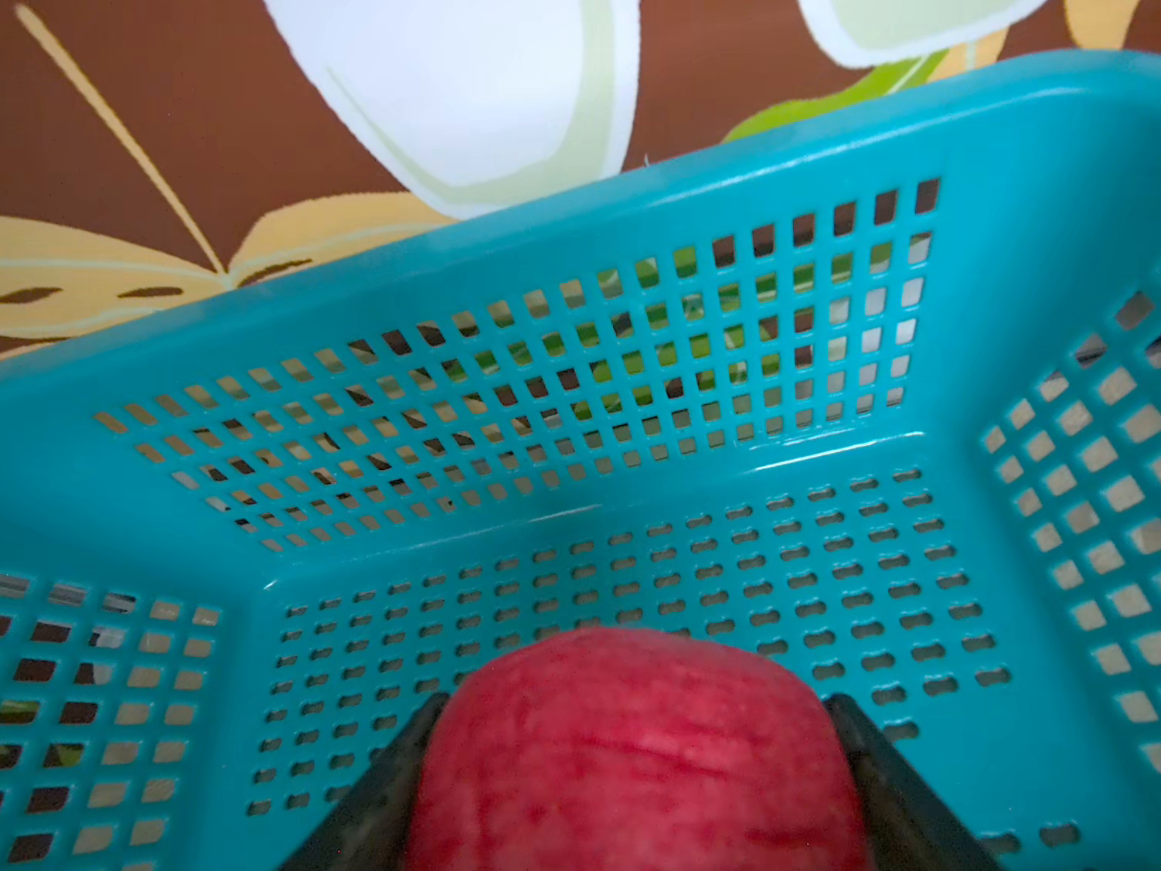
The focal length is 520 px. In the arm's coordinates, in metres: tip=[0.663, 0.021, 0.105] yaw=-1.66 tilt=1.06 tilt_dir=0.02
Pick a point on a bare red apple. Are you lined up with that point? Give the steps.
Bare red apple: pixel (634, 794)
Going straight down, the gripper lands at: (639, 725)
Offset right in the image ≈ 0.007 m
Offset up in the image ≈ -0.009 m
Image right, in the arm's axes = (cos(yaw), sin(yaw)) = (cos(-1.66), sin(-1.66)) = (-0.089, -0.996)
Image up, in the arm's axes = (-sin(yaw), cos(yaw)) = (0.996, -0.089)
Move = offset right × image right + offset up × image up = 0.007 × (-0.089, -0.996) + (-0.009) × (0.996, -0.089) = (-0.010, -0.006) m
Target = tip + move = (0.663, 0.021) + (-0.010, -0.006) = (0.653, 0.015) m
Distance to move = √((-0.010)² + (-0.006)²) = 0.012 m
Lined up (within 0.02 m)? 0.012 < 0.02, so yes
